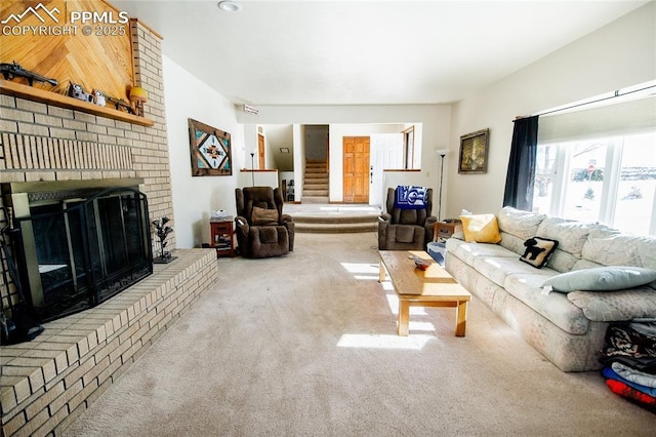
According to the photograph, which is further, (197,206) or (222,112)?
(222,112)

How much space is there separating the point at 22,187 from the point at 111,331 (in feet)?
2.99

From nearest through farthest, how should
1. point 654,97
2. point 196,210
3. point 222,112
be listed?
point 654,97 → point 196,210 → point 222,112

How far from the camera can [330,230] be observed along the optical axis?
5754 millimetres

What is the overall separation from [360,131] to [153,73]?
241 inches

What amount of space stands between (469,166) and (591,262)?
10.1ft

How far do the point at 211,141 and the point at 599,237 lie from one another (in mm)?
4798

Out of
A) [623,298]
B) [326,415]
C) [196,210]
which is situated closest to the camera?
[326,415]

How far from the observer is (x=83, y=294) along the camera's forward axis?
1.84 m

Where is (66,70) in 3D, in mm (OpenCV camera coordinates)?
(-1761, -996, 1938)

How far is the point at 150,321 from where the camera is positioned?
205cm

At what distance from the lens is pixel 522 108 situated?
3.69 meters

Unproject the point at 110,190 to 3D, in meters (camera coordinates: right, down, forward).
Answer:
(-1.55, -0.20, 2.05)

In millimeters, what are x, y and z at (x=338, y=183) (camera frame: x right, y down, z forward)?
(315, -1034, 8430)

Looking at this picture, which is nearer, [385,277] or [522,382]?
[522,382]

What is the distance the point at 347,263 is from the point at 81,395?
2.89 meters

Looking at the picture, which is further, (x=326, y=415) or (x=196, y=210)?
(x=196, y=210)

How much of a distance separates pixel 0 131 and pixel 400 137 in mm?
7621

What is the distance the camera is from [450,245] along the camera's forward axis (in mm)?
3496

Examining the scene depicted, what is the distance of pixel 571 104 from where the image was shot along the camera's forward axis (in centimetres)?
295

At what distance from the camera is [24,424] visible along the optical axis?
1189 millimetres

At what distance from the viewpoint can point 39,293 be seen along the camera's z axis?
1.61 meters

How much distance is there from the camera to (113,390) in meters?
1.62
